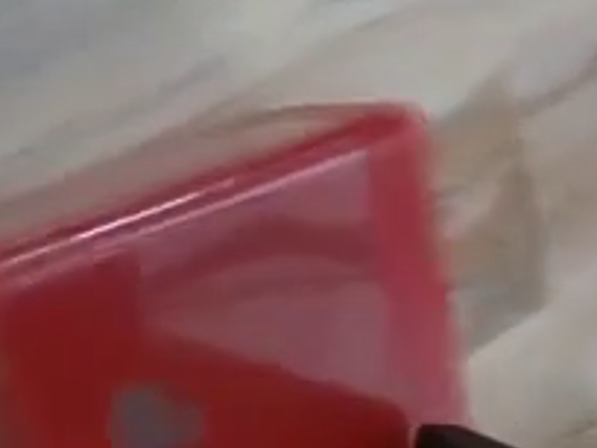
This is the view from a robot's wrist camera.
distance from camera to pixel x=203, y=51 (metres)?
0.140
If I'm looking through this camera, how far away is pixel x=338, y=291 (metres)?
0.116
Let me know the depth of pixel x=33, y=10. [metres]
0.123
